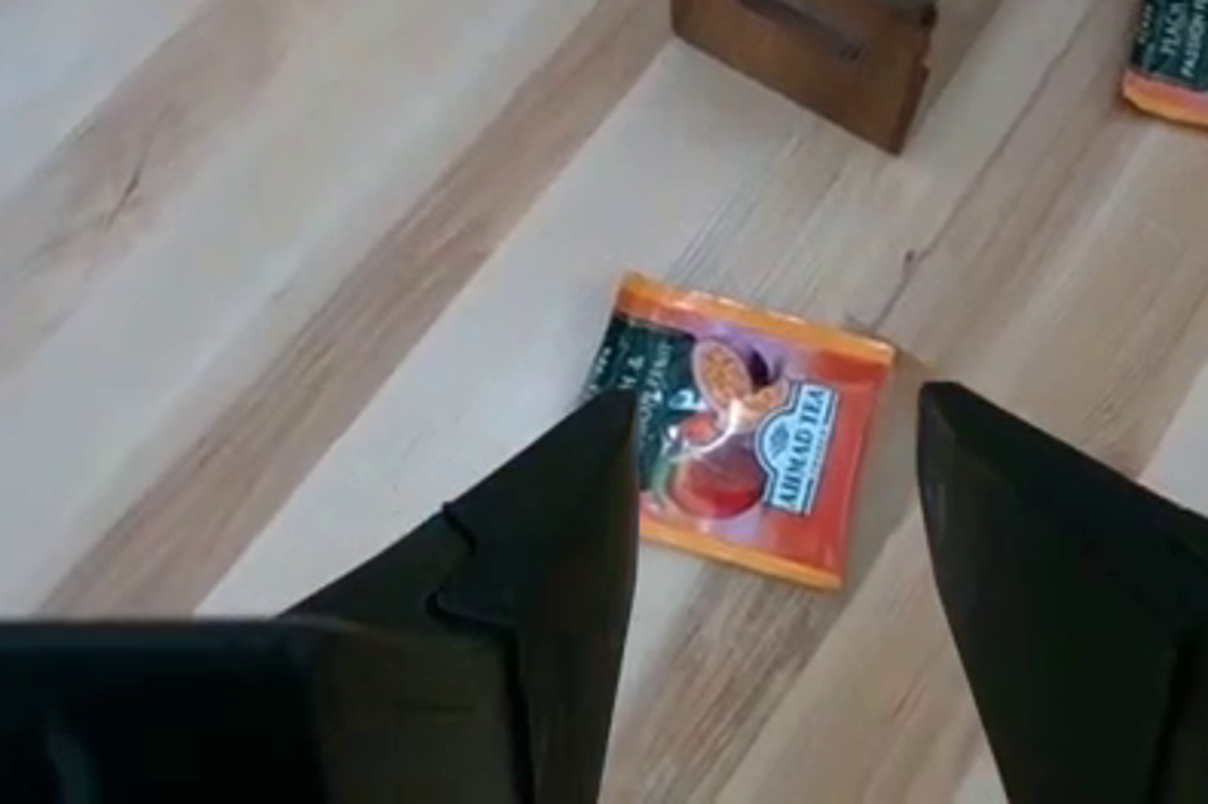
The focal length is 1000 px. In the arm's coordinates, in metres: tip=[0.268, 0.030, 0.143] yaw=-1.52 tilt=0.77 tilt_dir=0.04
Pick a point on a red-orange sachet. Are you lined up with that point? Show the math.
Red-orange sachet: at (744, 432)
Going straight down, the gripper lands at: (731, 586)
Error right in the image ≈ 0.003 m
Error up in the image ≈ 0.037 m
Image right, in the arm's axes = (cos(yaw), sin(yaw)) = (cos(-1.52), sin(-1.52)) = (0.051, -0.999)
Image up, in the arm's axes = (-sin(yaw), cos(yaw)) = (0.999, 0.051)
Move = error right · image right + error up · image up = 0.003 · (0.051, -0.999) + 0.037 · (0.999, 0.051) = (0.037, -0.001) m
Goal = tip + move = (0.268, 0.030) + (0.037, -0.001) = (0.305, 0.029) m
Distance to move = √(0.037² + (-0.001)²) = 0.037 m
Lined up (within 0.02 m)? 0.037 ≥ 0.02, so no
